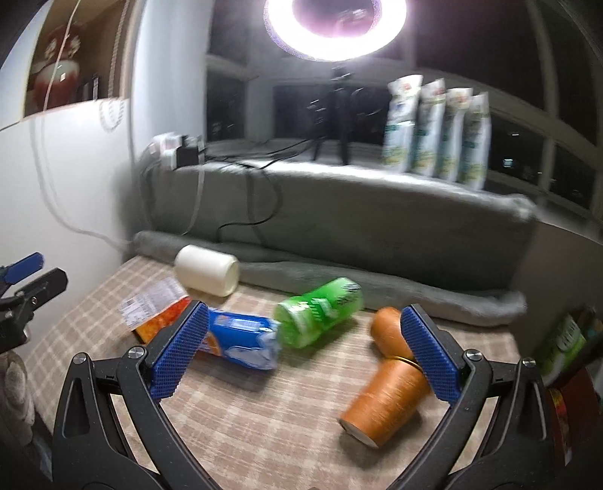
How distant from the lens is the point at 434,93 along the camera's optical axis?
0.366 m

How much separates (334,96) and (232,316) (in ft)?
1.298

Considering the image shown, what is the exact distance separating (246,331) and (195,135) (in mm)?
669

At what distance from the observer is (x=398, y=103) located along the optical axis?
41.5 cm

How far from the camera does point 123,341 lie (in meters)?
0.243

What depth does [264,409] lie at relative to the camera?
0.200m

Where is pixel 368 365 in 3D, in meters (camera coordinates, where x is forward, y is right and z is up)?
(0.257, 0.083, -0.162)

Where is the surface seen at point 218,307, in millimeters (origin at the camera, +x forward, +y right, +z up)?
(345, -137, -110)

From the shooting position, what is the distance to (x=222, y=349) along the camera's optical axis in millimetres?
230

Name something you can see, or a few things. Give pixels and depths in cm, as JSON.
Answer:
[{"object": "green bottle", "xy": [320, 313], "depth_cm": 27.5}, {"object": "blue-orange bottle", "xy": [237, 339], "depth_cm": 22.7}, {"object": "white cup", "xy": [207, 270], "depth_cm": 33.9}, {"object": "rolled grey blanket", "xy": [377, 279], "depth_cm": 34.2}]

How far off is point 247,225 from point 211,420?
32.0cm

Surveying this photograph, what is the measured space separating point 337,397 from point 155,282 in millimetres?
377

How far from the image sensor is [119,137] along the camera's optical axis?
0.388 metres

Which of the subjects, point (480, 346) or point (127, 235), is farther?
point (127, 235)

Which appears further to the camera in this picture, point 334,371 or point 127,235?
point 127,235

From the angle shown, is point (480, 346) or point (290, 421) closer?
point (290, 421)

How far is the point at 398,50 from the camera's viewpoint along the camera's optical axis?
2.349 feet

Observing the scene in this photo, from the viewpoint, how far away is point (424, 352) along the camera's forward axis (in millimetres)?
80
